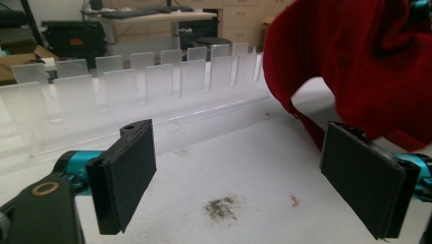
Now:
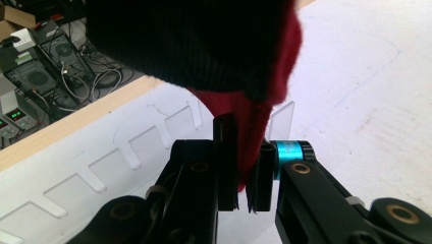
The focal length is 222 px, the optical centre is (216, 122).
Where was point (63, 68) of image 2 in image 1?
hidden
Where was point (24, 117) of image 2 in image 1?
hidden
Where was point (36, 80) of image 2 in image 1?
hidden
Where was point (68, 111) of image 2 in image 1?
hidden
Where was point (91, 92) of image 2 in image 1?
hidden
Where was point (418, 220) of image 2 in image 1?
on the gripper
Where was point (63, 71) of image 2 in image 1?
hidden
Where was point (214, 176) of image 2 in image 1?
on the gripper
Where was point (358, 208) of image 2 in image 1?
on the gripper
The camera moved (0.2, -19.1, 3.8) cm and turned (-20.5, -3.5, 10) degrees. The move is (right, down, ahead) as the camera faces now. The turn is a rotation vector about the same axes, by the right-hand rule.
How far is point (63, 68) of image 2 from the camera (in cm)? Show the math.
Same point in image 1: hidden, so can't triangulate
Depth by eye ≈ 131.7 cm
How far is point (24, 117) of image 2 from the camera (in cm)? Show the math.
Same point in image 1: hidden, so can't triangulate
Depth by eye ≈ 132.1 cm
